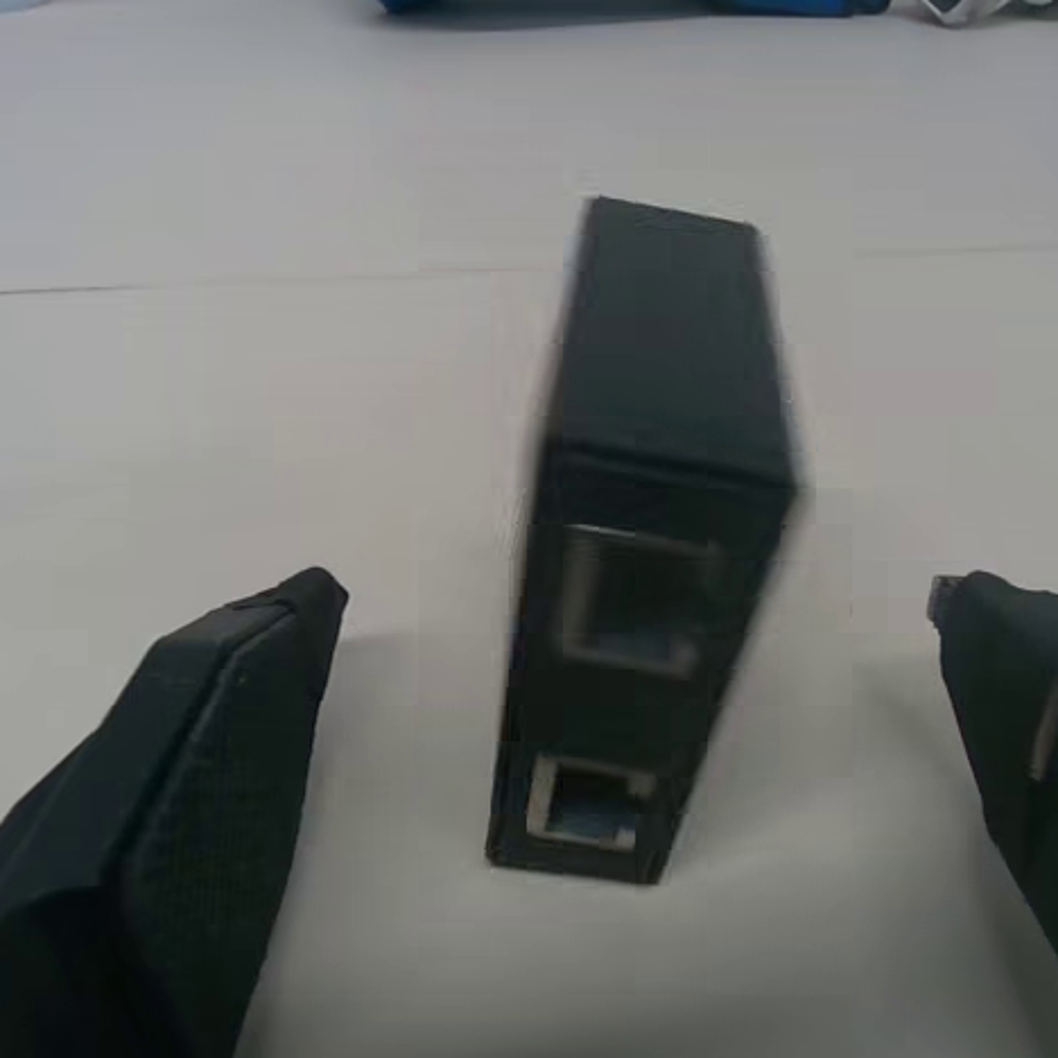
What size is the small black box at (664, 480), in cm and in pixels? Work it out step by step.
Physical size ≈ 7.3 cm
Edges: (590, 879), (714, 219)
Size in the image = √((714 − 590)² + (879 − 219)²) = 672 px
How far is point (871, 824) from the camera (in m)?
0.103
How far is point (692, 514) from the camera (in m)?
0.069
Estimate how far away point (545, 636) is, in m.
0.076
